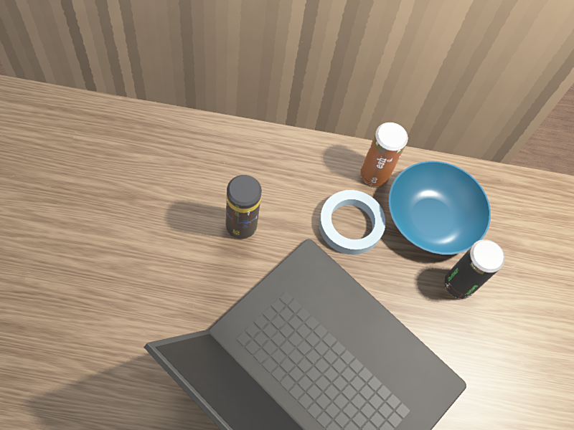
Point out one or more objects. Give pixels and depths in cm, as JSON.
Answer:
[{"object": "can", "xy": [383, 154], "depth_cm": 107.0}]

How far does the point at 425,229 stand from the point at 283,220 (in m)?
0.248

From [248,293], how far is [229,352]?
9.9cm

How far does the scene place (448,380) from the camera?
1022 millimetres

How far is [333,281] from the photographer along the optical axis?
1.075 m

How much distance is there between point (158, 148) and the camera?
116.3 cm

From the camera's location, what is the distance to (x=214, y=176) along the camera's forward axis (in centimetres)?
115.0

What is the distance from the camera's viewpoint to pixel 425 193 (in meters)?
1.169

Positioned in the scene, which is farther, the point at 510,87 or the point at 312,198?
the point at 510,87

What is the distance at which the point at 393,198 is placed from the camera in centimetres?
112.7

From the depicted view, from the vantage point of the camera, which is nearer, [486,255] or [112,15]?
[486,255]

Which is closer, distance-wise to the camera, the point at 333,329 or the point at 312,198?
the point at 333,329

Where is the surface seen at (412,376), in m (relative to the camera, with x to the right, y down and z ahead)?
(0.194, 0.250, 1.019)

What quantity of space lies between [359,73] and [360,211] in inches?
21.02

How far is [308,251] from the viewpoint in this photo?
3.586 feet

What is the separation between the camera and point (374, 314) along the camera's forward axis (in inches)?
41.62

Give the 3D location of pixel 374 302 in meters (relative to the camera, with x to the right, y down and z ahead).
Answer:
(0.141, 0.142, 1.065)

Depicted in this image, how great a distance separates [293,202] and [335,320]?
0.223 m
